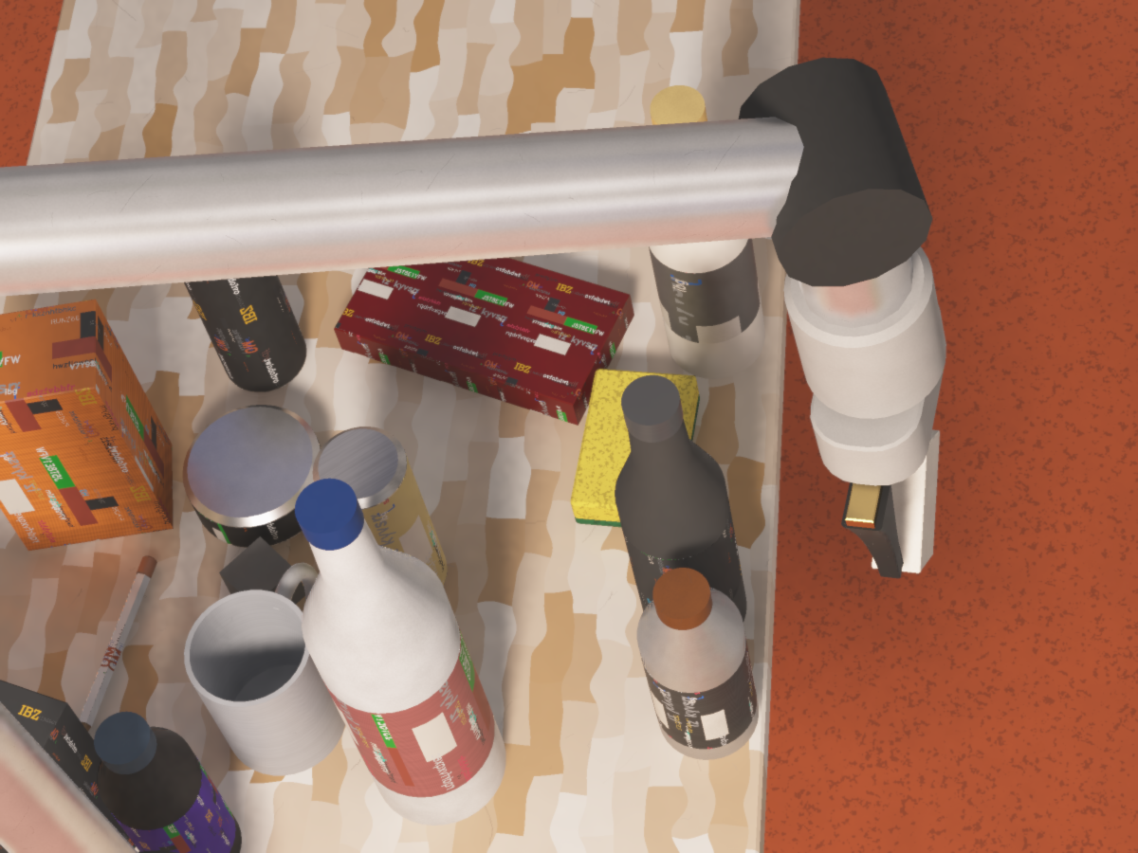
[request] How far away does the bottle located at column 673, row 497 sit from the point where this was shot?
[reply] It's 1.39 meters away.
[request] How far from the bottle located at column 673, row 497 is the box located at column 490, row 329?
[reply] Around 0.28 meters.
[request] Which of the mug located at column 256, row 664 and the surface at column 968, row 138 is the camera farther from?
[reply] The surface at column 968, row 138 is the farther one.
[request] As seen in the photo, which lies farther from the camera: the surface at column 291, row 212 or the can located at column 250, row 474?
[reply] That's the can located at column 250, row 474.
[request] Compare the depth of the box located at column 490, row 329 and the surface at column 1080, row 157. Which is farther?
[reply] Probably the surface at column 1080, row 157.
[request] Tell me the distance between the surface at column 410, row 323 and the surface at column 291, row 212.
[reply] About 0.76 meters.
[request] Report the depth value at the surface at column 410, row 323.
[reply] It's roughly 1.64 meters from the lens.
[request] need distance the mug located at column 256, row 664 to the surface at column 1080, row 157
[reply] ~1.52 meters
